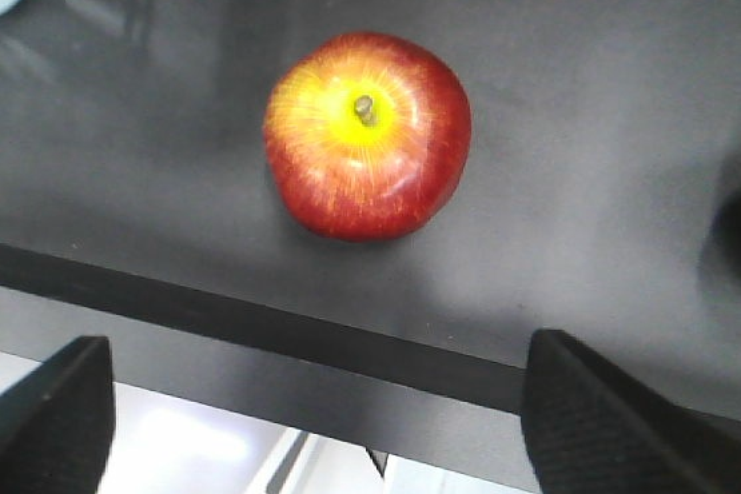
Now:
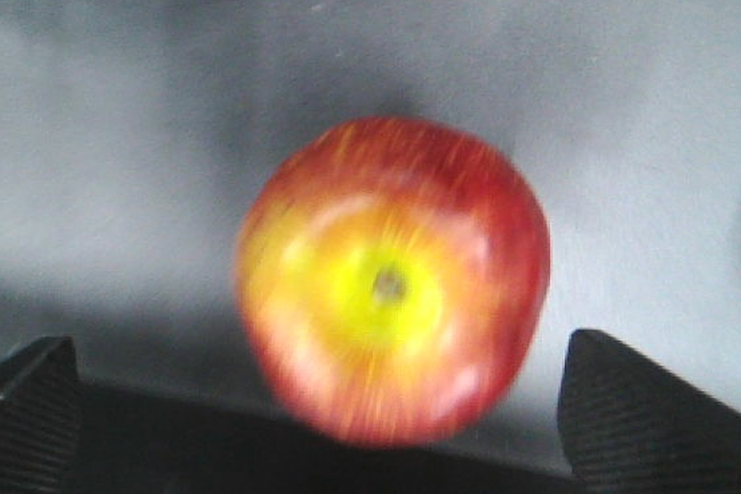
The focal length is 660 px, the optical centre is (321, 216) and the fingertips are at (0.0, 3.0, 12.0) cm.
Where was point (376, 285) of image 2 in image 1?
[355, 106]
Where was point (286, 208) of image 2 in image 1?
[303, 67]
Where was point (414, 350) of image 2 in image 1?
[377, 144]
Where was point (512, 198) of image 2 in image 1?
[441, 67]
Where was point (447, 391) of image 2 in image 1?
[398, 174]
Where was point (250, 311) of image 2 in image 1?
[274, 132]
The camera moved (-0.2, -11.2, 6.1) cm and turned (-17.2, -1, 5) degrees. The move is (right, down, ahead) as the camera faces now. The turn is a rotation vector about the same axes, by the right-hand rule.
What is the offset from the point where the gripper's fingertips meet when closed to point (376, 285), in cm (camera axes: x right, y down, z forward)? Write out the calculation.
Match in image 1: (355, 106)
Lens distortion: small
Corrected for the turn = (355, 106) rotated by (17.2, 1, -5) degrees = (351, -119)
Shift in y = -119 − 285 = -404 px
Pixels from centre = -119 − 216 = -335 px
Depth = (focal length × move down − pixels from centre × move ahead) ÷ shift = (660 × (-11.2) − (-335) × 6.1) ÷ (-404) = (-7392 − (-2043.5)) ÷ (-404) = -5348.5 ÷ (-404) = 13.2 cm
Right of the camera = (x − centre x) × depth ÷ focal length = (376 − 321) × 13.2 ÷ 660 = 1.1 cm
Down from the camera = (y − centre y) × depth ÷ focal length = (285 − 216) × 13.2 ÷ 660 = 1.4 cm
Offset = (right, down, depth) − fingertips = (1.1, 1.4, 13.2) − (0.0, 3.0, 12.0) = (1.1, -1.6, 1.2) cm
Between the fingers? no
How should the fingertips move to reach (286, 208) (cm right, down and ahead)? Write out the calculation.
Match in image 1: (303, 67)
Lens distortion: small
Corrected for the turn = (303, 67) rotated by (17.2, 1, -5) degrees = (289, -161)
Shift in y = -161 − 208 = -369 px
Pixels from centre = -161 − 216 = -377 px
Depth = (focal length × move down − pixels from centre × move ahead) ÷ shift = (660 × (-11.2) − (-377) × 6.1) ÷ (-369) = (-7392 − (-2299.7)) ÷ (-369) = -5092.3 ÷ (-369) = 13.8 cm
Right of the camera = (x − centre x) × depth ÷ focal length = (286 − 321) × 13.8 ÷ 660 = -0.7 cm
Down from the camera = (y − centre y) × depth ÷ focal length = (208 − 216) × 13.8 ÷ 660 = -0.2 cm
Offset = (right, down, depth) − fingertips = (-0.7, -0.2, 13.8) − (0.0, 3.0, 12.0) = (-0.7, -3.2, 1.8) cm
Between the fingers? no
